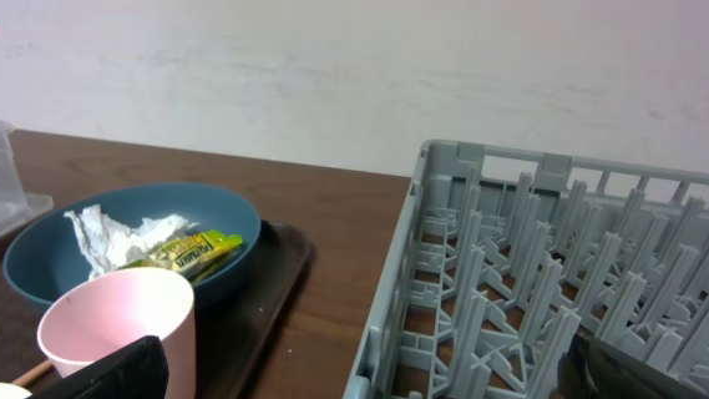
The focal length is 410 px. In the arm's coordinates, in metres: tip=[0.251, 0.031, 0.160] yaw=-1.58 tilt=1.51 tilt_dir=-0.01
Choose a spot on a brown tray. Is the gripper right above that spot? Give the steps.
Brown tray: pixel (234, 324)
Spot straight below the gripper: below the image
Error right in the image ~ -0.098 m
Error up in the image ~ 0.184 m
Image right, in the arm's axes = (cos(yaw), sin(yaw)) = (cos(-1.58), sin(-1.58)) = (-0.009, -1.000)
Image up, in the arm's axes = (-sin(yaw), cos(yaw)) = (1.000, -0.009)
Move = error right * image right + error up * image up = -0.098 * (-0.009, -1.000) + 0.184 * (1.000, -0.009) = (0.185, 0.096) m
Target = tip + move = (0.251, 0.031) + (0.185, 0.096) = (0.436, 0.127) m
Length of the move = sqrt(0.185**2 + 0.096**2) = 0.208 m
Lined up (within 0.02 m)? 0.208 >= 0.02, so no
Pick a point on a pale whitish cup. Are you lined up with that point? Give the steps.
Pale whitish cup: pixel (132, 304)
Spot straight below the gripper: below the image
Error right in the image ~ -0.137 m
Error up in the image ~ 0.127 m
Image right, in the arm's axes = (cos(yaw), sin(yaw)) = (cos(-1.58), sin(-1.58)) = (-0.009, -1.000)
Image up, in the arm's axes = (-sin(yaw), cos(yaw)) = (1.000, -0.009)
Move = error right * image right + error up * image up = -0.137 * (-0.009, -1.000) + 0.127 * (1.000, -0.009) = (0.128, 0.136) m
Target = tip + move = (0.251, 0.031) + (0.128, 0.136) = (0.379, 0.167) m
Length of the move = sqrt(0.128**2 + 0.136**2) = 0.187 m
Lined up (within 0.02 m)? 0.187 >= 0.02, so no
